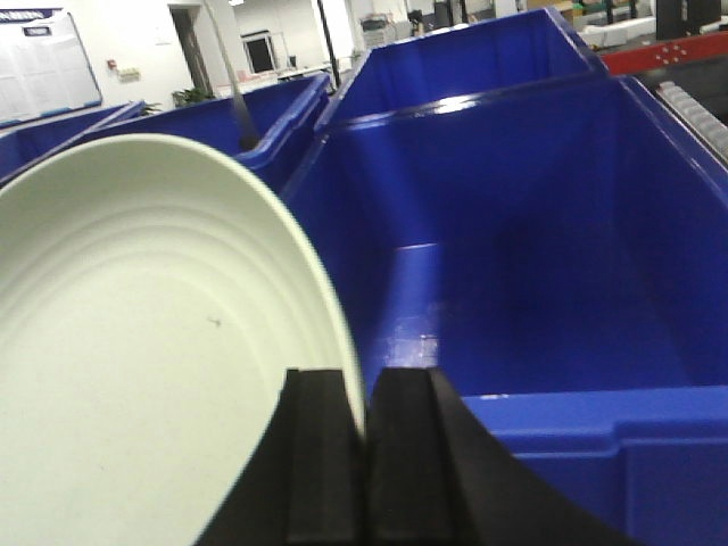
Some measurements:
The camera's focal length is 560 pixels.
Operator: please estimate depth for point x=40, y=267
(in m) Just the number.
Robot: 0.176
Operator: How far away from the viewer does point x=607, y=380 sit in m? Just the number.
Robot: 0.451
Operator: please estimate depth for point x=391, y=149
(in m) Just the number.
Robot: 0.656
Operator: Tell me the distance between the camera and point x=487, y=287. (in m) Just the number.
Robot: 0.595
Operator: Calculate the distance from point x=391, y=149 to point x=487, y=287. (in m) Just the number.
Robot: 0.195
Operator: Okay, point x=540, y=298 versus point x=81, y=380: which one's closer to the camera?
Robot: point x=81, y=380
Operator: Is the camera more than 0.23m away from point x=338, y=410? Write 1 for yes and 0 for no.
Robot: 0
